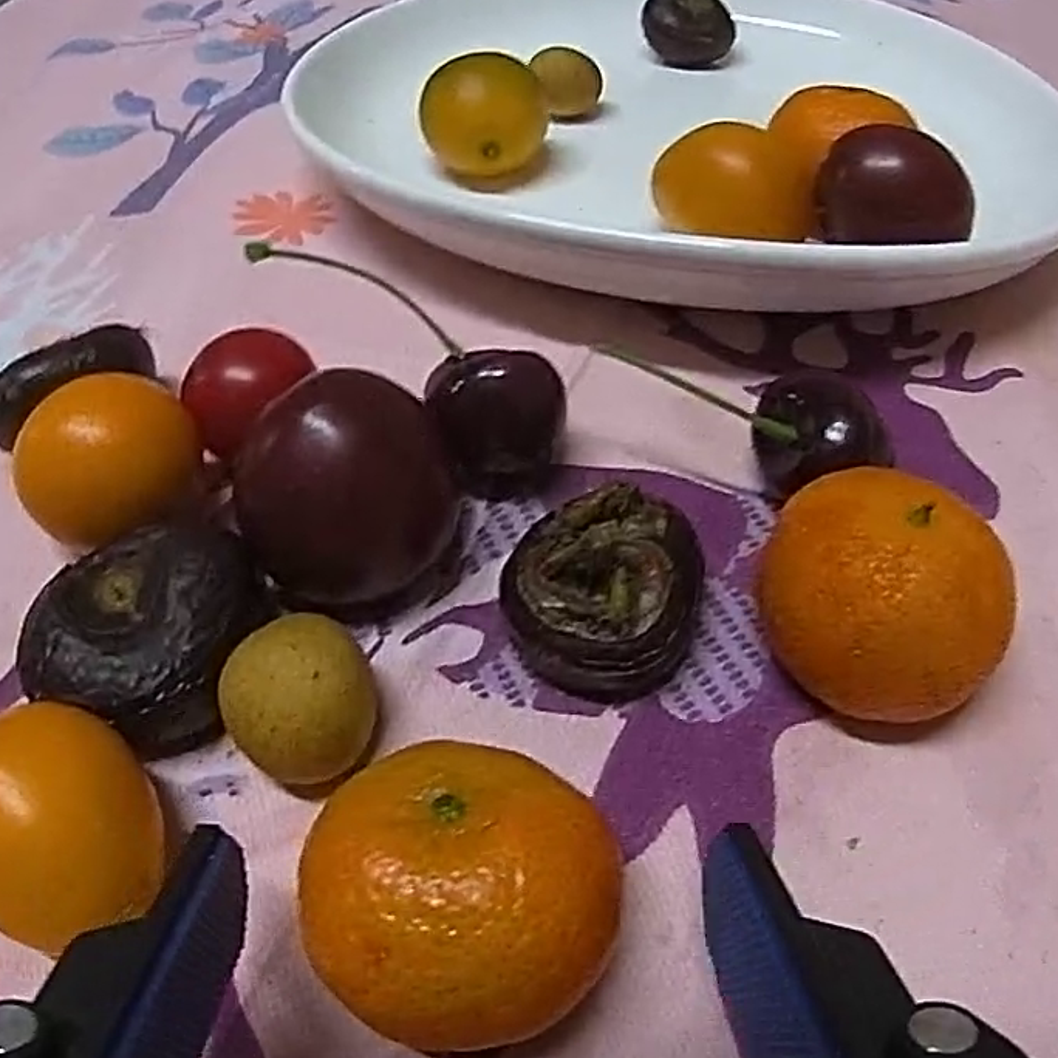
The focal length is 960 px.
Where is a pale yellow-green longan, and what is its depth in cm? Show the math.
Position in the image: (300, 698)
Opposite edges: (240, 751), (365, 655)
Size in pixels = sqrt((365 - 240)^2 + (751 - 655)^2) = 158 px
True size ≈ 2.4 cm
Depth = focal length * true size / size in pixels = 960 * 2.4 / 158 = 14.6 cm
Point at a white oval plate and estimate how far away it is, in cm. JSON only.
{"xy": [1012, 166], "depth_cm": 24.6}
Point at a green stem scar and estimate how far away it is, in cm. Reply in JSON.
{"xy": [447, 809], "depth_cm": 11.5}
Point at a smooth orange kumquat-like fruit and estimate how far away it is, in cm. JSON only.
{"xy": [107, 455], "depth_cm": 16.8}
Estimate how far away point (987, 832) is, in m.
0.134
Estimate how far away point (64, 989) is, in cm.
8.1
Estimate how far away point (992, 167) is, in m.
0.251
